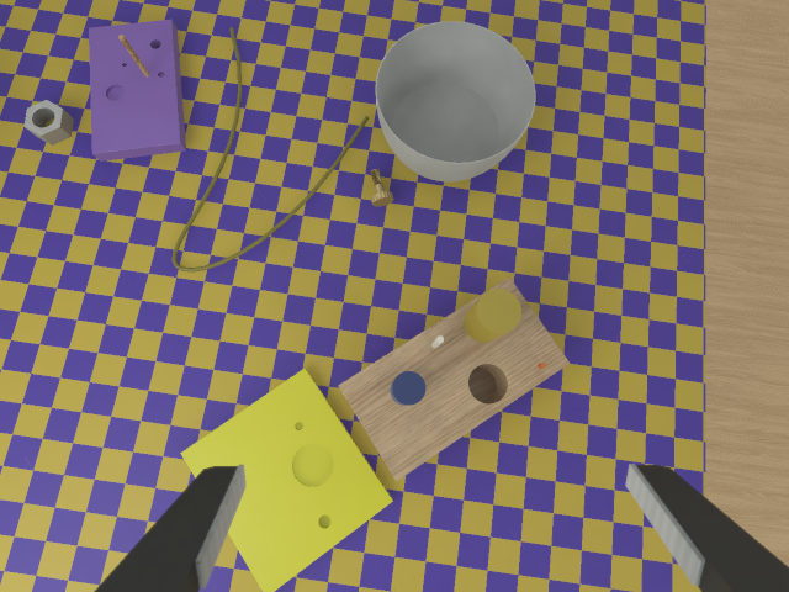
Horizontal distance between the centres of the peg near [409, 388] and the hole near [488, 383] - 0.078m
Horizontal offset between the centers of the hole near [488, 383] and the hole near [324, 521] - 0.200m
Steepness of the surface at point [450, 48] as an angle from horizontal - 79 degrees
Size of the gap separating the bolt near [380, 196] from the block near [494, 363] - 0.143m
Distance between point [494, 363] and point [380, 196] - 0.213m
